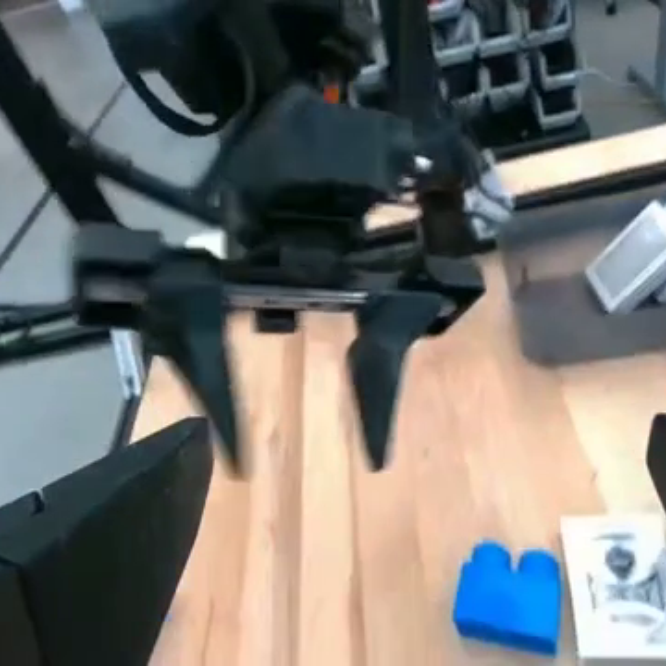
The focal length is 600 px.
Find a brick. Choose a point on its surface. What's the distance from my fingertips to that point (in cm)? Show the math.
Where the fingertips would meet: at (429, 439), depth: about 10.9 cm
Brick: at (511, 592), depth: about 38.1 cm
Forward = object depth - fingertip depth = 38.1 - 10.9 = 27.2 cm
Right of the fingertips: about 7.9 cm
Down from the fingertips: about 14.5 cm
Straight-line distance = sqrt(forward^2 + right^2 + down^2) = sqrt(27.2^2 + 7.9^2 + 14.5^2) = 31.8 cm
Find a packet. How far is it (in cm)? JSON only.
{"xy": [626, 591], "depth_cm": 37.7}
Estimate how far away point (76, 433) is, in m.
1.837
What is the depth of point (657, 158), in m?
0.730
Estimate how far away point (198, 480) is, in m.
0.101
